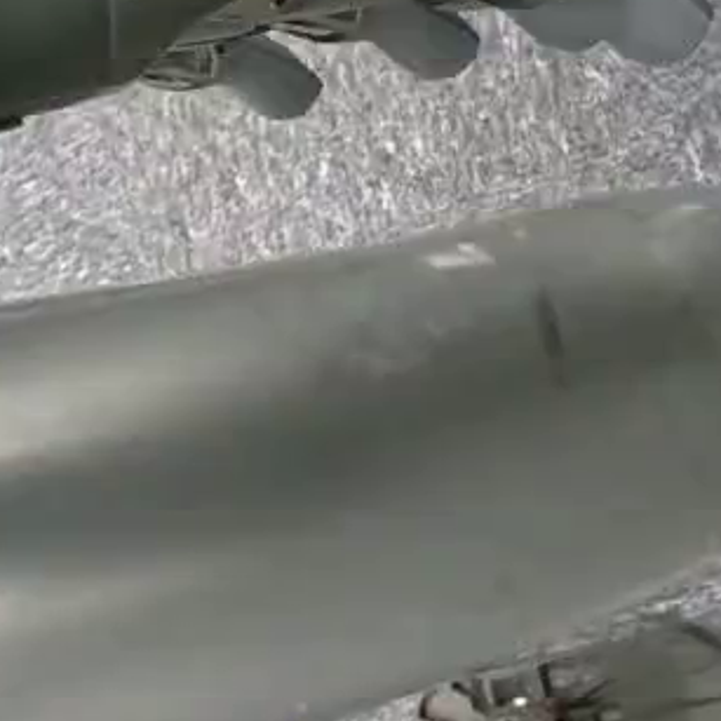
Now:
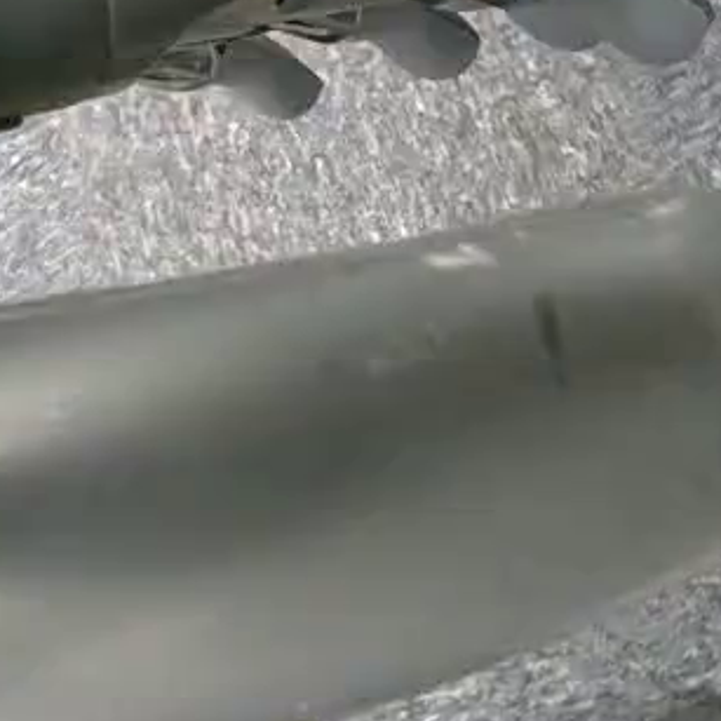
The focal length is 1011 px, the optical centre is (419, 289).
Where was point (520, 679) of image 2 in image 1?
hidden
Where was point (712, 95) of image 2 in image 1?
out of view
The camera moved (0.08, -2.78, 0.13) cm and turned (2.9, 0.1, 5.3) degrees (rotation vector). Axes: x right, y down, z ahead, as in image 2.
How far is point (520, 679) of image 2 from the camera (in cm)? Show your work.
Same point in image 1: hidden, so can't triangulate
Depth ~ 69.4 cm
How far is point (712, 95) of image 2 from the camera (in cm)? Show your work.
Same point in image 1: out of view, so can't triangulate
Depth ~ 68.9 cm
